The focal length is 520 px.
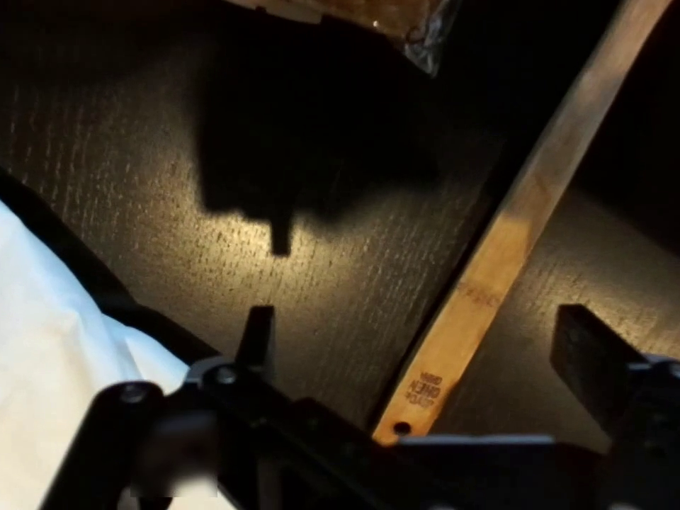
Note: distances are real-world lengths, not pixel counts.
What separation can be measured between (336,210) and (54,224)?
10.3 centimetres

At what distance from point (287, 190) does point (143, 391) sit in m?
0.097

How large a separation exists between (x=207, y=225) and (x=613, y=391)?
0.137 m

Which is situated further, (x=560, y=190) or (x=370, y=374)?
(x=370, y=374)

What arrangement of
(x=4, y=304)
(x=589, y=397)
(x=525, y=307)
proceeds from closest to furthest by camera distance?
(x=589, y=397), (x=4, y=304), (x=525, y=307)

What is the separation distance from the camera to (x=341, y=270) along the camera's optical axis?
0.200 metres

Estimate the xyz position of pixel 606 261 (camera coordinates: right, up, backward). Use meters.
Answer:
(0.104, -0.003, -0.207)

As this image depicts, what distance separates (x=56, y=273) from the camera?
0.176 m

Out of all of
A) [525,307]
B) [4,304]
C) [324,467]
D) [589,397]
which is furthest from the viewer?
[525,307]

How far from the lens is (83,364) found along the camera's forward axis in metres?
0.181

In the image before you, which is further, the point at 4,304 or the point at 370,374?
the point at 370,374

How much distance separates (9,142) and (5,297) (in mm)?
53

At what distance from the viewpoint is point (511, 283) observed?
0.203 m

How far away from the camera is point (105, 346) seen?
182mm

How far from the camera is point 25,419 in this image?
0.189 meters

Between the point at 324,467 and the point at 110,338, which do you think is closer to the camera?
the point at 324,467

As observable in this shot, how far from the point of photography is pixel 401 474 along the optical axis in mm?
78

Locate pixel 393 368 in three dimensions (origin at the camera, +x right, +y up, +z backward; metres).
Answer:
(0.023, -0.048, -0.221)

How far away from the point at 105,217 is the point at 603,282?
0.633 feet

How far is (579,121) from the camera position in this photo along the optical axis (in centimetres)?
18.1

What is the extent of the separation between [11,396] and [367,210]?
0.480 ft

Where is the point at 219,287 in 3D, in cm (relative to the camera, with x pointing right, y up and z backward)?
(-4.7, -1.3, -20.0)

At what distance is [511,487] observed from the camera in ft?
0.283
